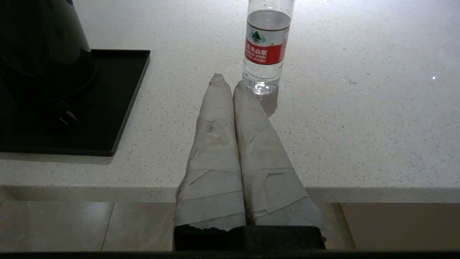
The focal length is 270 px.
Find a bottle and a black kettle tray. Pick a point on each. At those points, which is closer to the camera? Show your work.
Bottle: at (269, 13), depth ~ 35.6 cm
Black kettle tray: at (1, 128), depth ~ 39.6 cm
Depths: 35.6 < 39.6
Answer: bottle
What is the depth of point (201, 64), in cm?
50.4
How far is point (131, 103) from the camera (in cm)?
42.4
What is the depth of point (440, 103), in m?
0.425
